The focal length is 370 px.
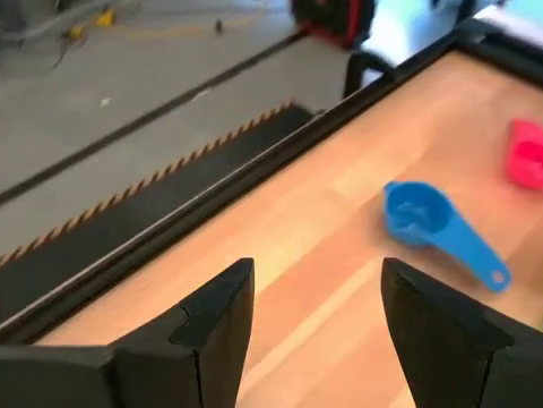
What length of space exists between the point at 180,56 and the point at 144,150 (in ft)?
2.494

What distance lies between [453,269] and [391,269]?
296 mm

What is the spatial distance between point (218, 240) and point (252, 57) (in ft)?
6.365

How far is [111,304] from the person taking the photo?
1.125 ft

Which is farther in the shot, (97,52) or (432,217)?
(97,52)

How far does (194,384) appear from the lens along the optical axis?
0.057m

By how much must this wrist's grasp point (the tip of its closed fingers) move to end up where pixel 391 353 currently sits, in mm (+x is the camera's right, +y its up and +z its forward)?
(89, -106, 197)

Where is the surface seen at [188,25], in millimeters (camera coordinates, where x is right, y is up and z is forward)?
(-531, 1139, 2357)

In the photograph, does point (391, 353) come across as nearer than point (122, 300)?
Yes

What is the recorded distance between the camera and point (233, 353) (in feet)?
0.262

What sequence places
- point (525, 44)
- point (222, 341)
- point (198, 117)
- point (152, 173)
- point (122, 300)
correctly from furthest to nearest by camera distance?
point (198, 117), point (152, 173), point (525, 44), point (122, 300), point (222, 341)

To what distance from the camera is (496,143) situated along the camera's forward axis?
17.65 inches

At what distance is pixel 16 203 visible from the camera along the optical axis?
1546mm

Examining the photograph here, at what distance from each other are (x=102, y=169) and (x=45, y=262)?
0.524 meters

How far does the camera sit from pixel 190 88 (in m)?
1.957

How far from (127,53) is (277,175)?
2.135 meters

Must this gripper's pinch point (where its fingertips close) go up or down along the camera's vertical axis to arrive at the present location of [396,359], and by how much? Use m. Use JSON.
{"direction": "down", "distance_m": 0.111}

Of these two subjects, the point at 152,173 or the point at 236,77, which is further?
the point at 236,77

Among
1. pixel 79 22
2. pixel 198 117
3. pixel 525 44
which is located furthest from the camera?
pixel 79 22

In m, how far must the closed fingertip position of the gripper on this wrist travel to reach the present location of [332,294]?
0.244

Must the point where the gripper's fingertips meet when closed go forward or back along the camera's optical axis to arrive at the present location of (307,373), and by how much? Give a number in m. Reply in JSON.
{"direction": "forward", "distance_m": 0.190}

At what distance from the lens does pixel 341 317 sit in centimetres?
32.6

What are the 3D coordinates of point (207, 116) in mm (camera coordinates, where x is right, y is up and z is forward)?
(-315, 433, 1824)

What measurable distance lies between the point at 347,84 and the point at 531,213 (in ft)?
0.987

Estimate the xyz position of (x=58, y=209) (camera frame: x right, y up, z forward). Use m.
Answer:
(-0.871, -0.021, 1.512)

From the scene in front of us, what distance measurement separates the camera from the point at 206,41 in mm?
2234

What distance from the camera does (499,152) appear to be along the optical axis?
43.9 centimetres
